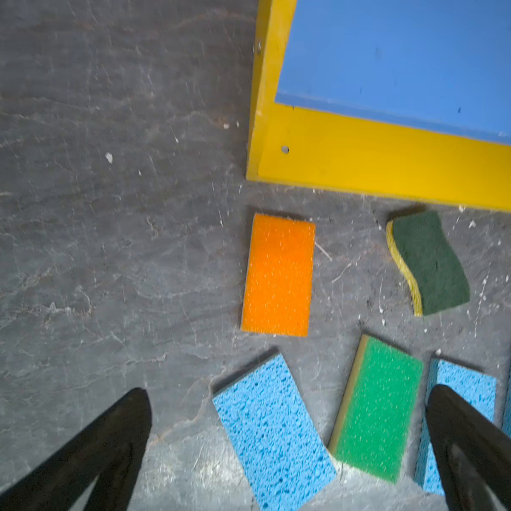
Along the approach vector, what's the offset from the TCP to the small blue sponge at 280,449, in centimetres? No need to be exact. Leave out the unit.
10
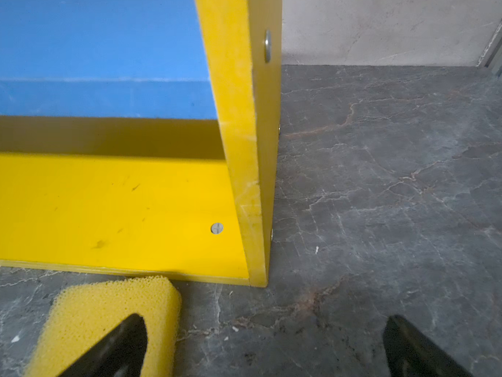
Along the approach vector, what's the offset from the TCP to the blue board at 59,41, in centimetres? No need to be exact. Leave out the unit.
4
